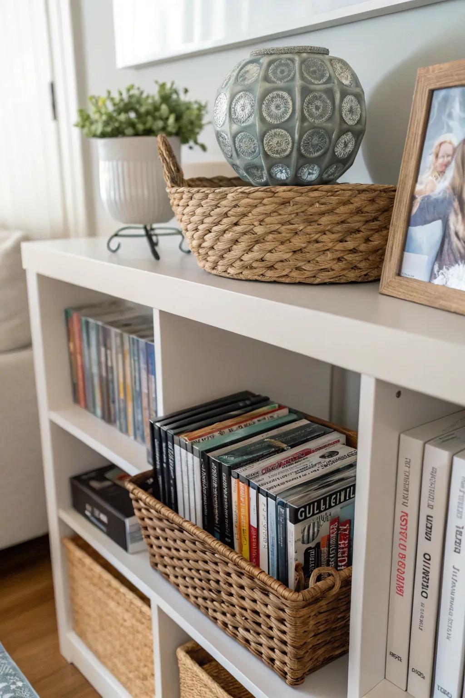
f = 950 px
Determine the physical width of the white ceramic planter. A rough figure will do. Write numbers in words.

sixteen centimetres

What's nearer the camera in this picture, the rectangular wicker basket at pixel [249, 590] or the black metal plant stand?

the rectangular wicker basket

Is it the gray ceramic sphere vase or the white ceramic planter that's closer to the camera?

the gray ceramic sphere vase

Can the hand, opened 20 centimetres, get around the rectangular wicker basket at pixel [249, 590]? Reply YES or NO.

NO

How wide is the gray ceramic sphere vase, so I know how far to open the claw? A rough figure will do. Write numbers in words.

twenty-two centimetres

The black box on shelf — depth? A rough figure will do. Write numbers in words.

one hundred ninety-two centimetres

